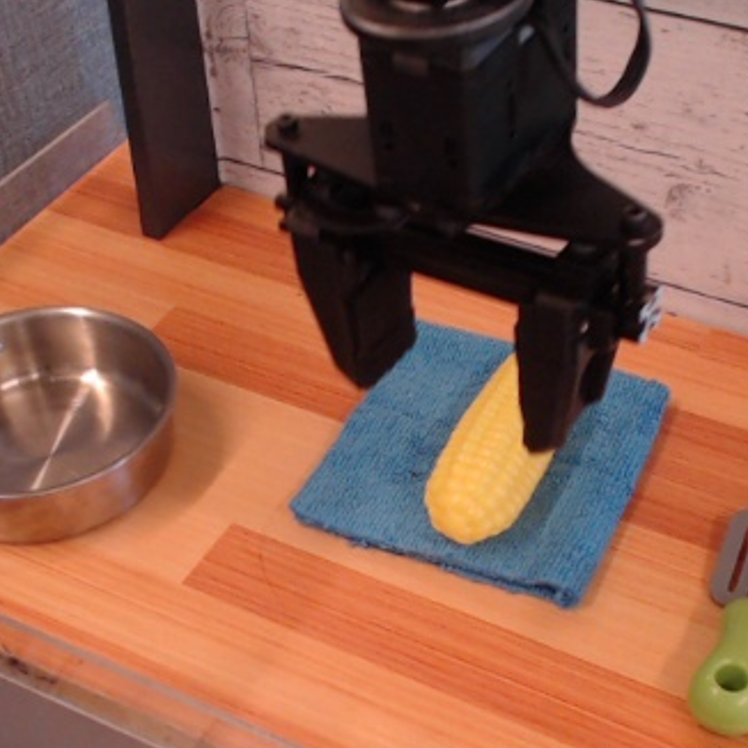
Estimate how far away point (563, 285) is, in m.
0.30
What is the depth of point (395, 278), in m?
0.36
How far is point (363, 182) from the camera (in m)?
0.32
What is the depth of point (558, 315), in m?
0.30
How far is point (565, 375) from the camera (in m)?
0.32
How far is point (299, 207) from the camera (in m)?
0.34
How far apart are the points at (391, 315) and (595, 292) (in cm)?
7.5
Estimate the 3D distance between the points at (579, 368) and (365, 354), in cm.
6.9
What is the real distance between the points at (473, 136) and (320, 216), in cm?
5.6
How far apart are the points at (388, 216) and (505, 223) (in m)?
0.04
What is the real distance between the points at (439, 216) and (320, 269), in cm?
4.3
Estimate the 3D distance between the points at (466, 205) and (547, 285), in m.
0.03
